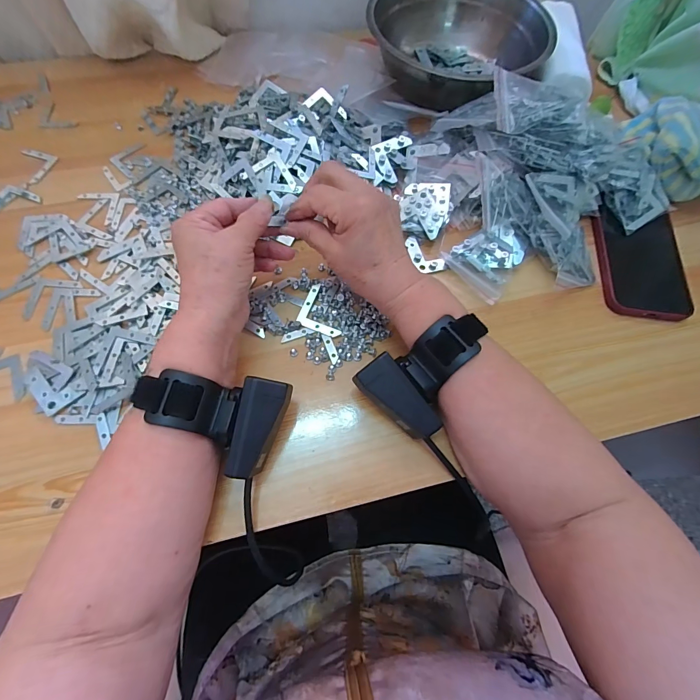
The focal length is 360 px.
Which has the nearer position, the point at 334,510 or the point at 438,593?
the point at 334,510

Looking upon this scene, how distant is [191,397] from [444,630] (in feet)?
0.995

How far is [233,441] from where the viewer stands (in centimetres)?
24.2

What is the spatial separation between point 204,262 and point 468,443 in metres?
0.223

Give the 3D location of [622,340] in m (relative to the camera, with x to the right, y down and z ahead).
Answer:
(0.251, -0.009, 0.327)

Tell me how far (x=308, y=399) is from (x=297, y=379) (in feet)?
0.066

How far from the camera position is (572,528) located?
8.81 inches

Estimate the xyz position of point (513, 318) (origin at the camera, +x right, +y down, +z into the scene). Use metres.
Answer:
(0.153, -0.030, 0.332)

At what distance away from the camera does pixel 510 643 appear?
0.324m

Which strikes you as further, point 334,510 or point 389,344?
point 389,344

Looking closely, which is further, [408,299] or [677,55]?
[677,55]

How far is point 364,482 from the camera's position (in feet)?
0.906

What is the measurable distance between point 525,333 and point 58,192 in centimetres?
50.1

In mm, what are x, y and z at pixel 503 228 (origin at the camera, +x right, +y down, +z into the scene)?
(151, -120, 350)

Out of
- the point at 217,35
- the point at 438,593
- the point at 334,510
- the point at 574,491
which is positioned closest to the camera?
the point at 574,491

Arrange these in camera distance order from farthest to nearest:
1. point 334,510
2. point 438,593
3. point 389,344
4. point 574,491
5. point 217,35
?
1. point 217,35
2. point 438,593
3. point 389,344
4. point 334,510
5. point 574,491

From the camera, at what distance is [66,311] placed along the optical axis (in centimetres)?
32.1

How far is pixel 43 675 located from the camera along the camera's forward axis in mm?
170

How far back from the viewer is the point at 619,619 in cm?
18.0

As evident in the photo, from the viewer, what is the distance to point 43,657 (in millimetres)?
177

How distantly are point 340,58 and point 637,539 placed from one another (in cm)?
59.1

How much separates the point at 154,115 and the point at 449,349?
454 millimetres

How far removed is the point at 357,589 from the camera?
0.411m
